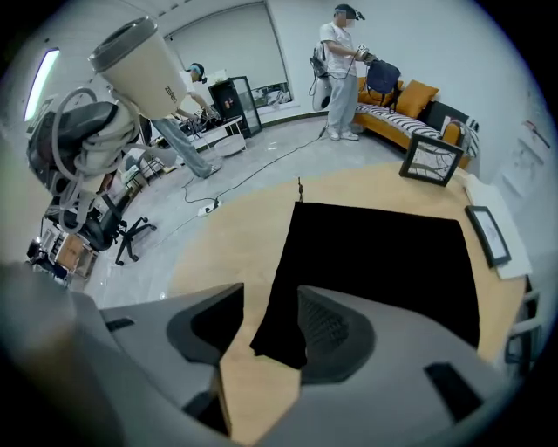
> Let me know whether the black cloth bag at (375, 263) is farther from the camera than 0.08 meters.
Yes.
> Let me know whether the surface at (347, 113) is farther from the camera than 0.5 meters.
Yes.
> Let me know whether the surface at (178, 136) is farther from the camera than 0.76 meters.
Yes.
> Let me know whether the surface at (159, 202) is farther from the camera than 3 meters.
No.
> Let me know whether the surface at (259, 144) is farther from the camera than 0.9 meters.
Yes.
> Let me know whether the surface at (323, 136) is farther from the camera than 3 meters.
No.
